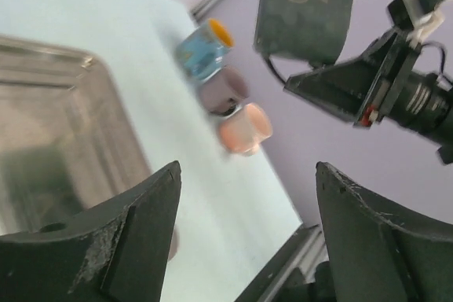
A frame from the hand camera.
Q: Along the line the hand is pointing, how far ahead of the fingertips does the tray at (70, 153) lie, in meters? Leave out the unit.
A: 0.147
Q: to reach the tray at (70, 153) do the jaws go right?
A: no
